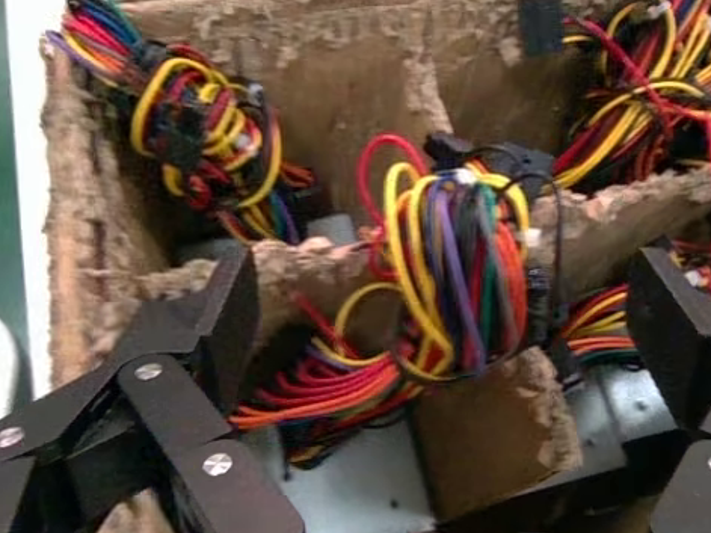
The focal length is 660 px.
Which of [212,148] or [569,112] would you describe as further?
[569,112]

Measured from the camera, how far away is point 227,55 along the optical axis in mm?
207

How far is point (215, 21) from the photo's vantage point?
200mm

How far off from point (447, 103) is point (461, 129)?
1.5 cm

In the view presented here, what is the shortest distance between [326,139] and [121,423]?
159 mm

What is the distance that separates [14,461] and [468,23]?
7.71 inches

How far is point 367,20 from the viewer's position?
0.216 metres

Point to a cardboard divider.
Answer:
(494,426)

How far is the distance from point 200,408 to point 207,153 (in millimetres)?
108

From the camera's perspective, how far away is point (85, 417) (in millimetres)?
102

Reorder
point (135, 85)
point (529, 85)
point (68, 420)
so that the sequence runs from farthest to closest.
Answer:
point (529, 85) → point (135, 85) → point (68, 420)

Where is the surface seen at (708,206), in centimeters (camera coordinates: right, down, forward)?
(12.3, -2.1, 22.0)

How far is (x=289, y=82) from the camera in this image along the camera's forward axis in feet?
0.727

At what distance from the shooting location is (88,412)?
0.337 ft

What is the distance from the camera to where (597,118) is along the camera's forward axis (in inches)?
9.09

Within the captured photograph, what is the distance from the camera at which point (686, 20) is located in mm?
216

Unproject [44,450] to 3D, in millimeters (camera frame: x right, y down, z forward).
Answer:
(-43, 26, 95)

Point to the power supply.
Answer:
(360, 471)

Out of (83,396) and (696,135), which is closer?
(83,396)
